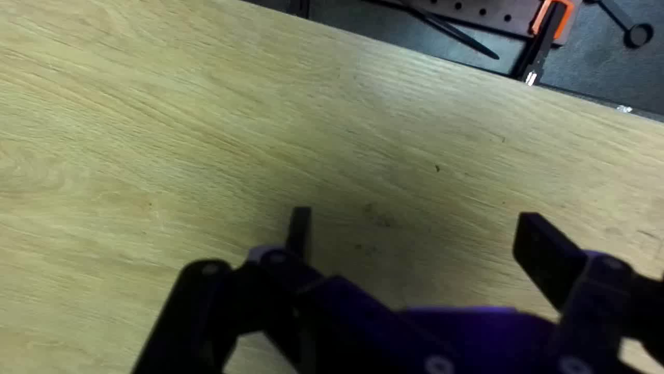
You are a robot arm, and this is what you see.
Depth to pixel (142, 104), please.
Pixel (142, 104) sits 27.8 cm from the camera.
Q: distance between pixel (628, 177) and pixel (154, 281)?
A string stretched from pixel (628, 177) to pixel (154, 281) would measure 35.2 cm.
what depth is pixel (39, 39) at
The depth at pixel (39, 39) is 27.7 cm.
